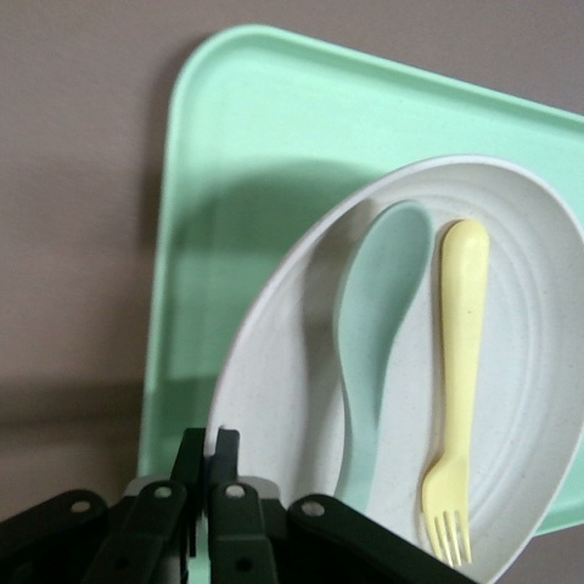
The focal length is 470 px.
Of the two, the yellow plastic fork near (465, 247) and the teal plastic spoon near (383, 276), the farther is the yellow plastic fork.
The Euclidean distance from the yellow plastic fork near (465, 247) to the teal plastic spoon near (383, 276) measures 4.6 centimeters.
